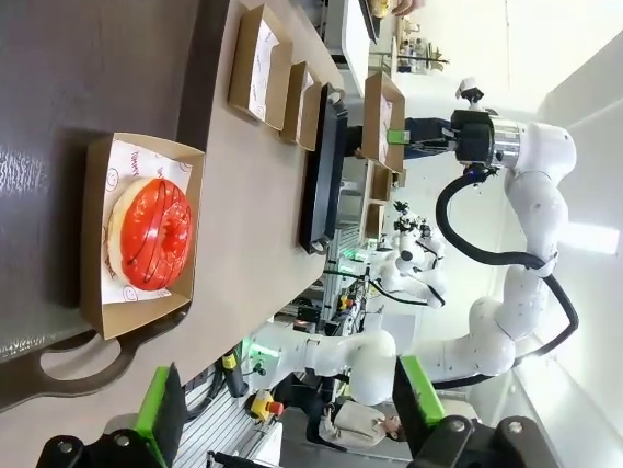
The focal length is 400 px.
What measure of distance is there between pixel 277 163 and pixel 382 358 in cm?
57.9

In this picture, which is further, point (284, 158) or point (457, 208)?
point (457, 208)

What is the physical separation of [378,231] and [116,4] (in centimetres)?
225.8

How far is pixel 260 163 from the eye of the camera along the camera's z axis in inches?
24.06

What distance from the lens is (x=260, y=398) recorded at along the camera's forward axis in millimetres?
1106

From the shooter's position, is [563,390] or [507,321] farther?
[563,390]

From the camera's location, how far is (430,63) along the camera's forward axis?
392.9 centimetres

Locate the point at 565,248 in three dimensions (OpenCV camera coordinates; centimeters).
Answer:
(201.5, 10.6, 270.7)

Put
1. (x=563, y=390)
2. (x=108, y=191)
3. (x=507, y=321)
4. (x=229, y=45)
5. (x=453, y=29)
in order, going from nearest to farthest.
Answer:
(x=108, y=191)
(x=229, y=45)
(x=507, y=321)
(x=563, y=390)
(x=453, y=29)

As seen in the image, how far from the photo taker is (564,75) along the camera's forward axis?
11.138 feet

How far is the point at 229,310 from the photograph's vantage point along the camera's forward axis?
1.830 feet

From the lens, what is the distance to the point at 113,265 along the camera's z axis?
0.905 ft

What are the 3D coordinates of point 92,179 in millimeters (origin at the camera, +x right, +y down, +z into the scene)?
(-151, -38, 244)

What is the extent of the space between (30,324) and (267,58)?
0.479m

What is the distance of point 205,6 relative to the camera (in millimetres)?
354

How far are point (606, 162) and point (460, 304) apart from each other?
2306mm

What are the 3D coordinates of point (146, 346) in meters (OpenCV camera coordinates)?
(-0.162, 0.111, 0.356)

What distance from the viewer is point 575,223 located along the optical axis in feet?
8.470

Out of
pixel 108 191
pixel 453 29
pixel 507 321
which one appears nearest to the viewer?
pixel 108 191

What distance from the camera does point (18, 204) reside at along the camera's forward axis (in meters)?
0.197

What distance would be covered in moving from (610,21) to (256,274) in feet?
14.591

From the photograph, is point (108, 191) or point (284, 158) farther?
point (284, 158)

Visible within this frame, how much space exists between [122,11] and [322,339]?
0.950 m
